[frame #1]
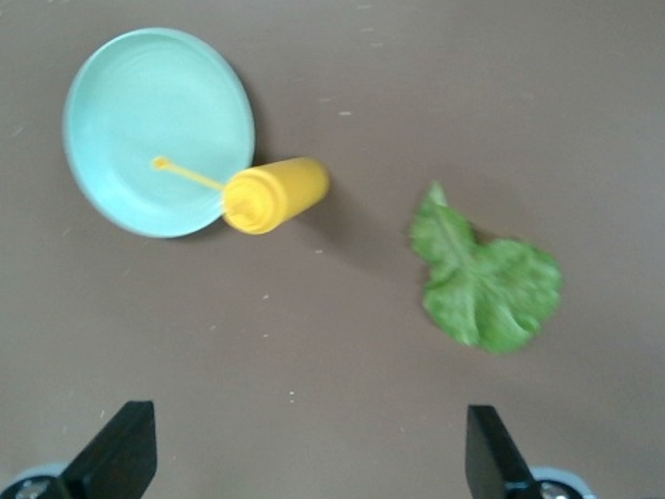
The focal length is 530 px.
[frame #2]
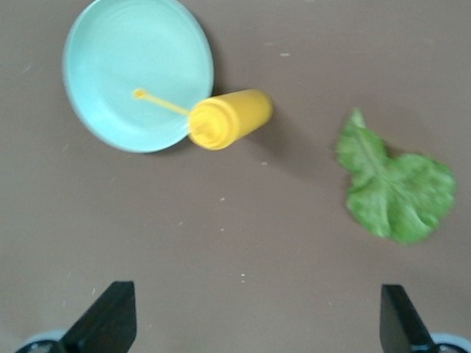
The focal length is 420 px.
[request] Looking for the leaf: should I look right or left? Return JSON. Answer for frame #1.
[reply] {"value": "right"}
